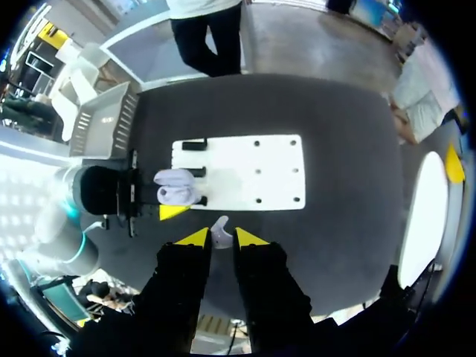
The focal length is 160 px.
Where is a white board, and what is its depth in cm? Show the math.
Location: (255, 171)
Edges: (237, 137), (239, 210)
Span in pixels = √((239 - 237)² + (210 - 137)²) = 73 px
Actual span ≈ 15.6 cm
Depth = focal length × actual span / span in pixels = 160 × 15.6 / 73 = 34.2 cm
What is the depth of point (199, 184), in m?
0.343
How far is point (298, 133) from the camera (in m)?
0.320
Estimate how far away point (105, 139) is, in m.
0.426
